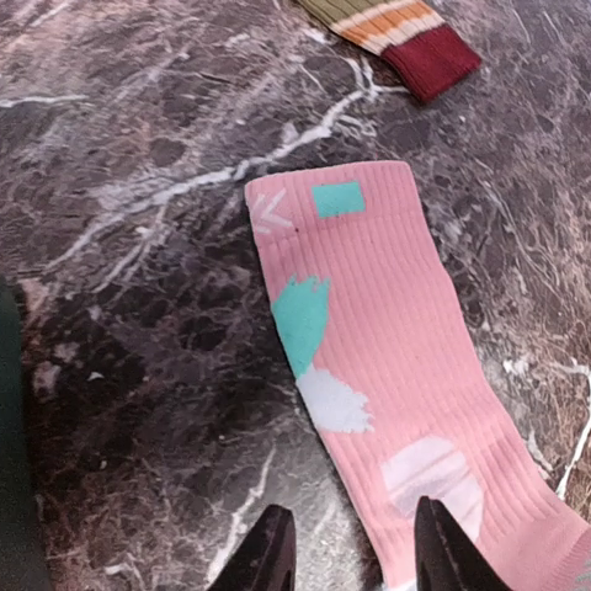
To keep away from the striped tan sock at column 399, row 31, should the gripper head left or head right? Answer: left
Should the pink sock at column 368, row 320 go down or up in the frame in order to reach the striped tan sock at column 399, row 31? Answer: up
